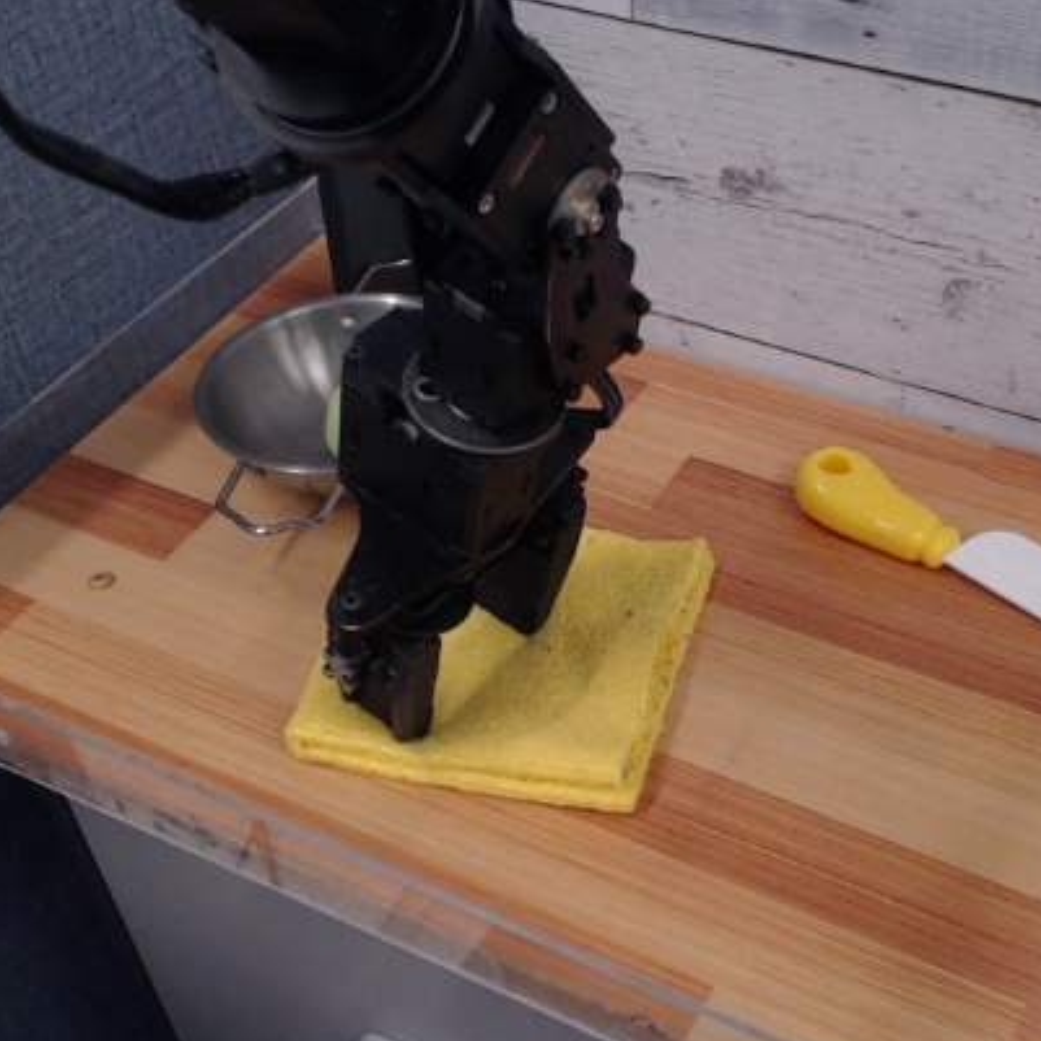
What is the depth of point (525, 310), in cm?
35.3
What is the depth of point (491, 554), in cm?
41.2
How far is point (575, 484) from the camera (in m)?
0.458
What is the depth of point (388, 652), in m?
0.405
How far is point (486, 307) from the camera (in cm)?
35.2
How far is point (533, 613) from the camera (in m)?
0.473
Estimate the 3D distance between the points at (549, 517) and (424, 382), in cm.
7.6
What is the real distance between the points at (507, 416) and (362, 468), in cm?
5.8
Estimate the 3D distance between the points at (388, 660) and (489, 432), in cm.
7.1
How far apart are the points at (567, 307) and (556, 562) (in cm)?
11.7
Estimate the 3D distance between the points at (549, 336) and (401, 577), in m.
0.084
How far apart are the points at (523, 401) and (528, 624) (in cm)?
11.8
